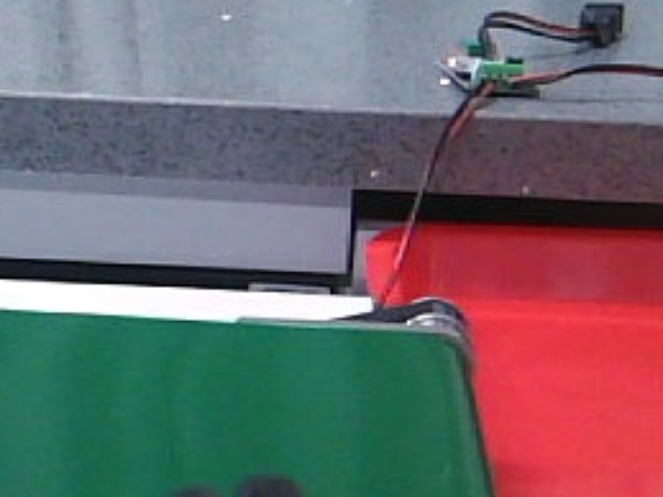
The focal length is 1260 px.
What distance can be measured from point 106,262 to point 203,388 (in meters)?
0.24

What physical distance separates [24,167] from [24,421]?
0.23 meters

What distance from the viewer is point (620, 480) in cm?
47.3

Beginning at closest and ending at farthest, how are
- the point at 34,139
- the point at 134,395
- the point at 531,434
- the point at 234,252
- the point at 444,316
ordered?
the point at 134,395 < the point at 444,316 < the point at 531,434 < the point at 34,139 < the point at 234,252

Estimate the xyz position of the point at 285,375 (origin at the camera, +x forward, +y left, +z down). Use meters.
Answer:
(0.392, 0.014, 0.039)

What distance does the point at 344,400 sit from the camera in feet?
1.25

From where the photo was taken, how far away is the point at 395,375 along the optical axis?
396mm

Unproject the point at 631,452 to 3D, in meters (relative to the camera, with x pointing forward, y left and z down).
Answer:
(0.493, -0.113, 0.077)

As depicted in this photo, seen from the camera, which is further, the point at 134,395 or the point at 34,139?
the point at 34,139

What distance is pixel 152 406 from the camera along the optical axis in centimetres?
37.1

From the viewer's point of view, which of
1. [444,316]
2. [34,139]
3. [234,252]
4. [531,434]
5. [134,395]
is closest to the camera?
[134,395]

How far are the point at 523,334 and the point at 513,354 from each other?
21mm

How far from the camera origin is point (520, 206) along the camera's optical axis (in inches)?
23.50

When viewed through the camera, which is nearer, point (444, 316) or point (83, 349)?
point (83, 349)

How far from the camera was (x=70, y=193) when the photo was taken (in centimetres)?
58.7

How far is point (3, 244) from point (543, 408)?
0.26m

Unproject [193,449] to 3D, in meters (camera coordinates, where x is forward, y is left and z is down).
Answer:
(0.354, 0.039, 0.057)

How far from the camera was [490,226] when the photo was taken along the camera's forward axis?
59.9cm

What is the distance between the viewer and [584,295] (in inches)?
23.86

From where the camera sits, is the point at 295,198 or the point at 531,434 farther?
the point at 295,198

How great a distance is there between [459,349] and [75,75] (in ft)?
0.85

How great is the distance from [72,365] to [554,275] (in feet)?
0.93

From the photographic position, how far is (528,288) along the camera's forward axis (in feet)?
1.98
